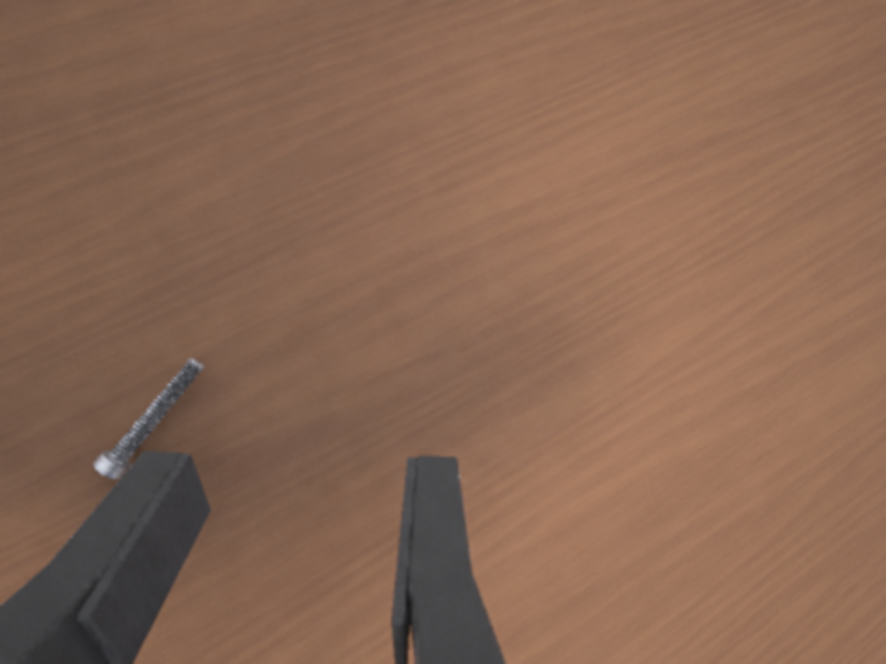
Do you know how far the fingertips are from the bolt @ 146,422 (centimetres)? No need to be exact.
about 4cm

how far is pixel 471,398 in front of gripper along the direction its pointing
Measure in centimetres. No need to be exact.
about 3cm

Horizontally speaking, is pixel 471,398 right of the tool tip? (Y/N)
Y

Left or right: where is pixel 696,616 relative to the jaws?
right

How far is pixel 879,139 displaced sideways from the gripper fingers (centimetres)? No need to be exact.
18cm to the right

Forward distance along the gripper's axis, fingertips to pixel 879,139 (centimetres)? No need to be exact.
about 11cm

